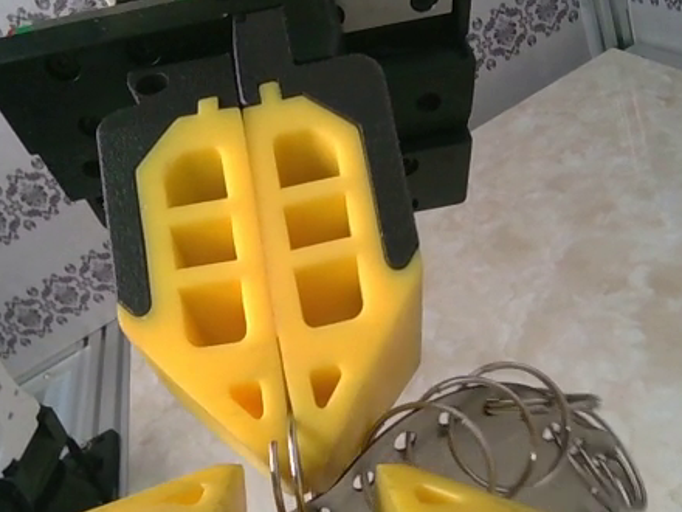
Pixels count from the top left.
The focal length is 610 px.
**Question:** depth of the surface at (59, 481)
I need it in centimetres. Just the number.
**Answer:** 51.3

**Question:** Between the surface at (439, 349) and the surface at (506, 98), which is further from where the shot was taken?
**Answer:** surface at (506, 98)

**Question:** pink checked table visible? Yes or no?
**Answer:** no

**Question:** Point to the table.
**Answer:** (679, 242)

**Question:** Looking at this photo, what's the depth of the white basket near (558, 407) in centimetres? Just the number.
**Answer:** not in the image

